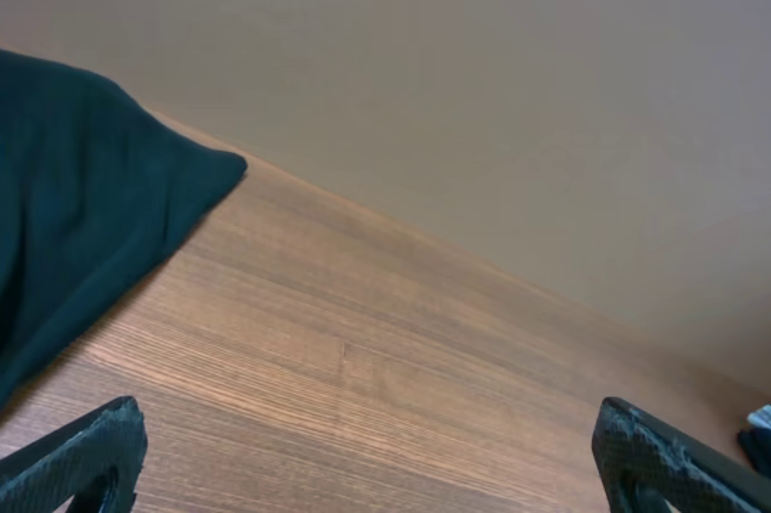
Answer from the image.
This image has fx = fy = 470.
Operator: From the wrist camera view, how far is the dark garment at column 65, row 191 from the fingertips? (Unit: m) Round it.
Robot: 0.34
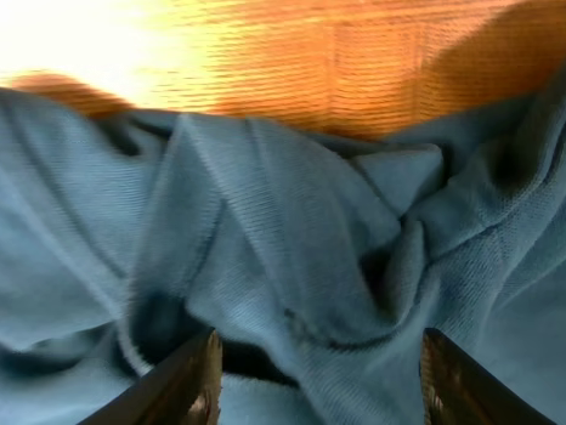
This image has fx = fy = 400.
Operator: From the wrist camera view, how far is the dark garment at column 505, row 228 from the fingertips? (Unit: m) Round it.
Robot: 0.09
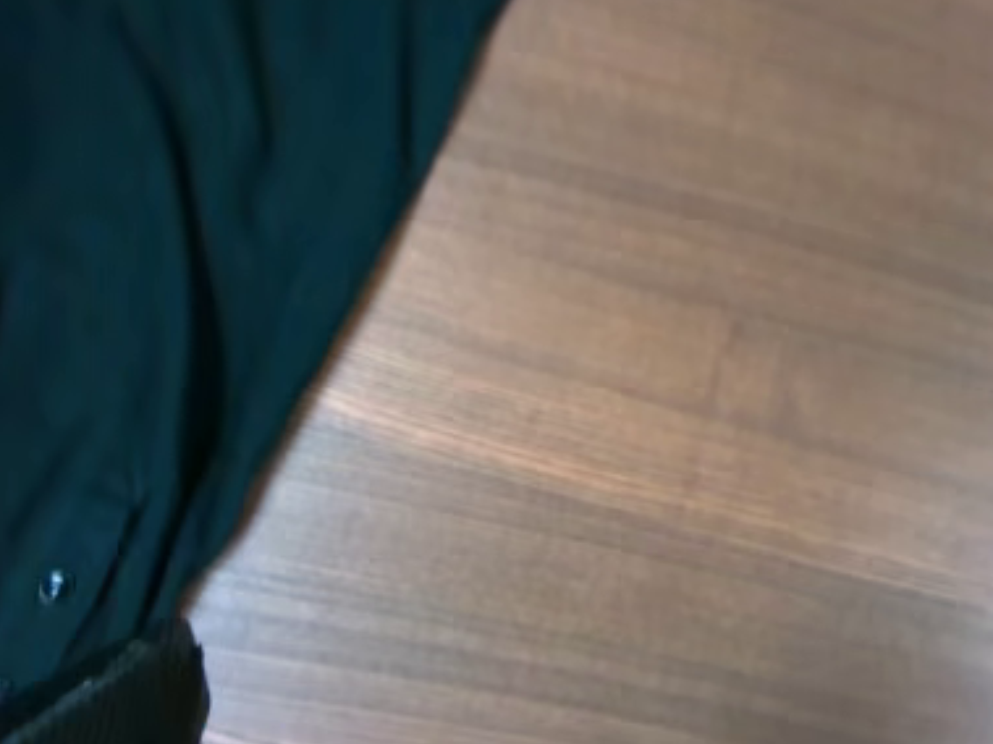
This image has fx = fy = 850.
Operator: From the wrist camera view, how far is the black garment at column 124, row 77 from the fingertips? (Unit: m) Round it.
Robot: 0.35
